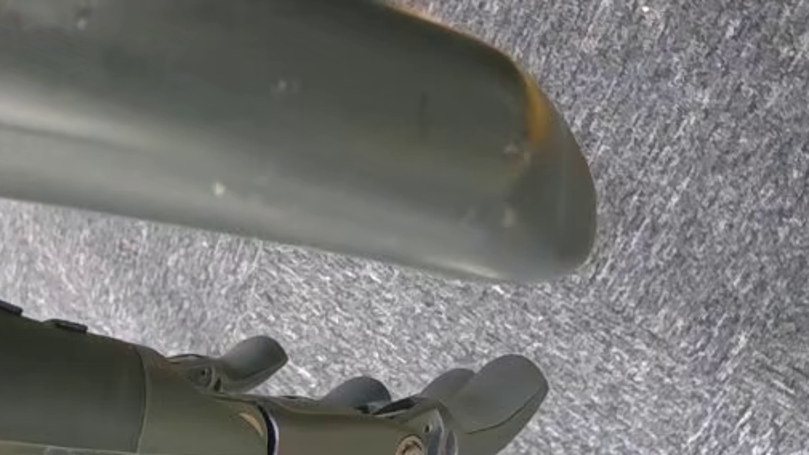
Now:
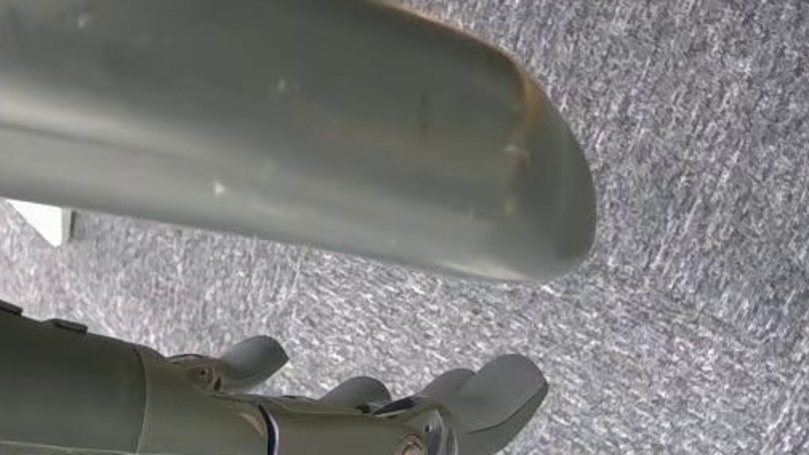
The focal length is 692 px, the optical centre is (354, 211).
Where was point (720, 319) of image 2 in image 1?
[655, 334]
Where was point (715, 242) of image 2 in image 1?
[658, 261]
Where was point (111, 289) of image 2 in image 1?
[75, 246]
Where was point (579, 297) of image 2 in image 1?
[526, 300]
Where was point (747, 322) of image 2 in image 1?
[679, 340]
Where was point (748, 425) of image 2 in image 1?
[671, 435]
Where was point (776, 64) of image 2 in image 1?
[732, 99]
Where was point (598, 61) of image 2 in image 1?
[567, 76]
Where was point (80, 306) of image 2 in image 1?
[43, 260]
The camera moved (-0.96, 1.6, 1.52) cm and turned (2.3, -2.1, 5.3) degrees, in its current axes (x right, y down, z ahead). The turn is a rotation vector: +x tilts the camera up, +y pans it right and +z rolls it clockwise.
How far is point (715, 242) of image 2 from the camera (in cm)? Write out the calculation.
Match in image 1: (658, 261)
Lens distortion: small
With the camera's turn undone = (658, 261) rotated by (-2.3, 2.1, -5.3) degrees = (694, 260)
Shift in x = 694 − 715 = -21 px
Pixels from centre = 694 − 354 = 340 px
Depth = (focal length × move right − pixels from centre × move ahead) ÷ shift = (692 × (-0.96) − 340 × 1.52) ÷ (-21) = (-664.32 − 516.8) ÷ (-21) = -1181.12 ÷ (-21) = 56.2 cm
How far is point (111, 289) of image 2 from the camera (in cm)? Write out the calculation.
Match in image 1: (75, 246)
Lens distortion: small
With the camera's turn undone = (75, 246) rotated by (-2.3, 2.1, -5.3) degrees = (109, 297)
Shift in y = 297 − 289 = 8 px, too small to triangulate
Estimated depth ≈ 109.6 cm
